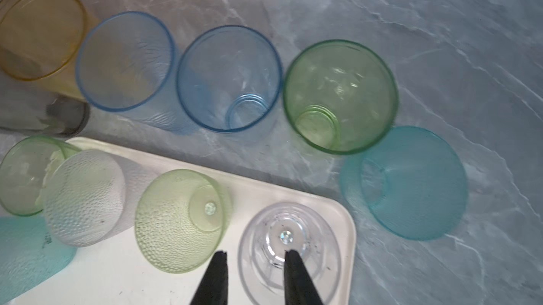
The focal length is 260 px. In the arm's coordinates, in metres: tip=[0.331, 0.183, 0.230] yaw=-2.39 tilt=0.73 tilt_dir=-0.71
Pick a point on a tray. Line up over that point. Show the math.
Tray: pixel (124, 291)
Going straight down, the gripper lands at: (274, 213)
Gap right in the image ≈ -0.173 m
Gap up in the image ≈ -0.082 m
Image right, in the arm's axes = (cos(yaw), sin(yaw)) = (cos(-2.39), sin(-2.39)) = (-0.731, -0.683)
Image up, in the arm's axes = (-sin(yaw), cos(yaw)) = (0.683, -0.731)
Move = gap right * image right + gap up * image up = -0.173 * (-0.731, -0.683) + (-0.082) * (0.683, -0.731) = (0.070, 0.178) m
New position = tip + move = (0.331, 0.183) + (0.070, 0.178) = (0.401, 0.361) m
Distance to move = sqrt(0.070^2 + 0.178^2) = 0.191 m
Lined up before the move (within 0.02 m)? 0.191 >= 0.02, so no
